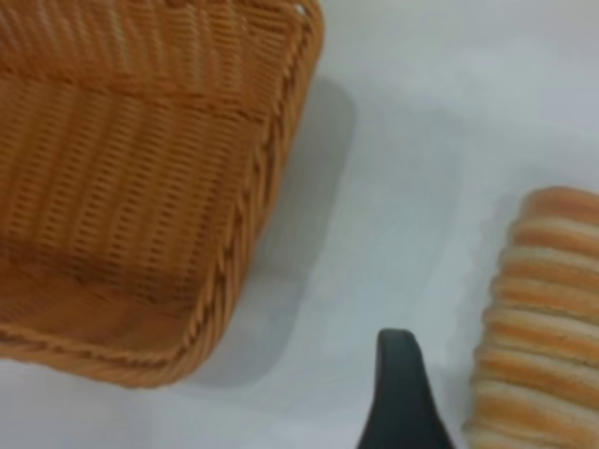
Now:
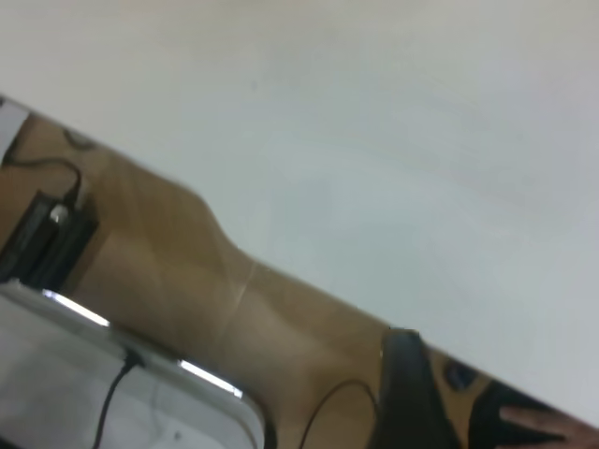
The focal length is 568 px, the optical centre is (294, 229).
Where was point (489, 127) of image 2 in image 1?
out of view
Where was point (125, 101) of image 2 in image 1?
out of view
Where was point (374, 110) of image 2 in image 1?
out of view
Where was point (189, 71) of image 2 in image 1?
out of view
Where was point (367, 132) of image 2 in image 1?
out of view
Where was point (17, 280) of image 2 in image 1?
out of view
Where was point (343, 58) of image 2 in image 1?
out of view
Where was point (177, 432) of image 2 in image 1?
out of view
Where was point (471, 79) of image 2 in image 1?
out of view
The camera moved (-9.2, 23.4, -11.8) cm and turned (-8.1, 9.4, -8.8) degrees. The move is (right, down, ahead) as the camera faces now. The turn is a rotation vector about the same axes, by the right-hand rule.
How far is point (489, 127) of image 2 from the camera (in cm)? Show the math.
Match in image 1: out of view, so can't triangulate
Estimated depth ≈ 40.8 cm
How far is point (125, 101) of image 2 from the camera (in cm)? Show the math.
Match in image 1: out of view, so can't triangulate
Estimated depth ≈ 41.2 cm
